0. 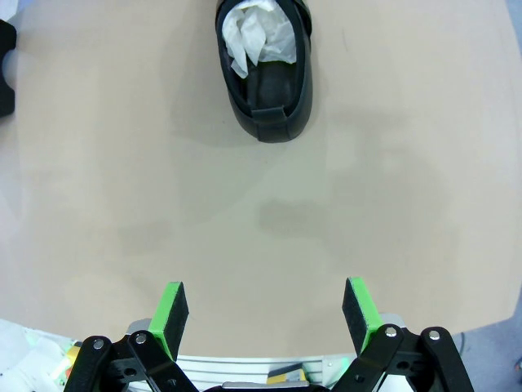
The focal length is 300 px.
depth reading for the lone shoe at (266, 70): 263 mm
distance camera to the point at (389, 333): 89 mm
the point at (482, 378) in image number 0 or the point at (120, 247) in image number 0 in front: The point at (120, 247) in image number 0
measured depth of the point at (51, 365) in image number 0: 530 mm
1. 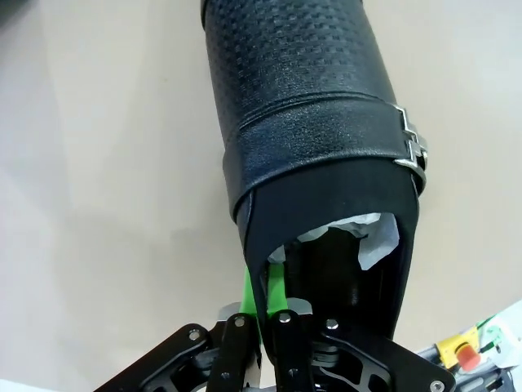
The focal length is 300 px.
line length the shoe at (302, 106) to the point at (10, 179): 228 mm
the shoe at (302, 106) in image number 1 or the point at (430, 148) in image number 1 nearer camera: The shoe at (302, 106) in image number 1
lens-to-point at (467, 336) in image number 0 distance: 1208 mm
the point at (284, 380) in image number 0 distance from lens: 473 mm
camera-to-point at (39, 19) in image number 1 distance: 133 mm
